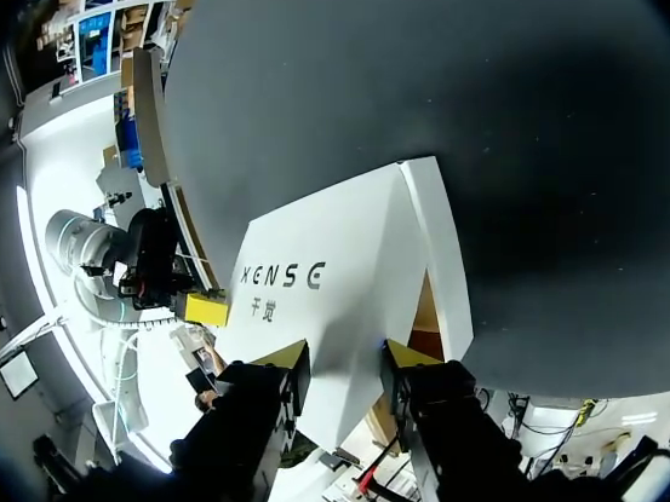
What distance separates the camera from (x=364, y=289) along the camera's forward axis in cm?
12.0

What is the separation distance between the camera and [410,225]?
0.132 metres

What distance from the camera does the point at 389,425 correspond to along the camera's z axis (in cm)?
111.1

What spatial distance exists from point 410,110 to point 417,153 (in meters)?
0.029

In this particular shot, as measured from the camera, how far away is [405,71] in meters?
0.129

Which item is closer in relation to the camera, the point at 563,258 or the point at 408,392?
the point at 408,392

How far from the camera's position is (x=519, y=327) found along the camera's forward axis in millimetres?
137

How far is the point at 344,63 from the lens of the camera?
155mm

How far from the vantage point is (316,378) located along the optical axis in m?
0.123

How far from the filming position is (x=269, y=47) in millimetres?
197

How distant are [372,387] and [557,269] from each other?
0.416 ft

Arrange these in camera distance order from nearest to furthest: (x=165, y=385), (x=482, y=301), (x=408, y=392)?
(x=408, y=392)
(x=482, y=301)
(x=165, y=385)

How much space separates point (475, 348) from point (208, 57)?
0.518m

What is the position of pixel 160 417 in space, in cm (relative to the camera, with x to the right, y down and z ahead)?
(-236.2, 219.1, 224.1)

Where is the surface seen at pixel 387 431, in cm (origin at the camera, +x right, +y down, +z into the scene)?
(26.7, 97.2, 110.5)

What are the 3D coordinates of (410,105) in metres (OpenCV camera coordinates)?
(0.047, -0.093, 0.139)

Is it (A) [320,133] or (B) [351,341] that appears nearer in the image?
(B) [351,341]

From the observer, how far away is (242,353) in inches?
7.69

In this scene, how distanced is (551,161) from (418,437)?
0.141m

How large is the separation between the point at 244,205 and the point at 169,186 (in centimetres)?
110.7

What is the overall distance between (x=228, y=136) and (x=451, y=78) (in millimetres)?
306

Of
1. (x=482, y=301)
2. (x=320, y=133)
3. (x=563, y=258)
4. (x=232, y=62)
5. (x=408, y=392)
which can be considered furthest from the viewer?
(x=232, y=62)

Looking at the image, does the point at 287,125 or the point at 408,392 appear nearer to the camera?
the point at 408,392
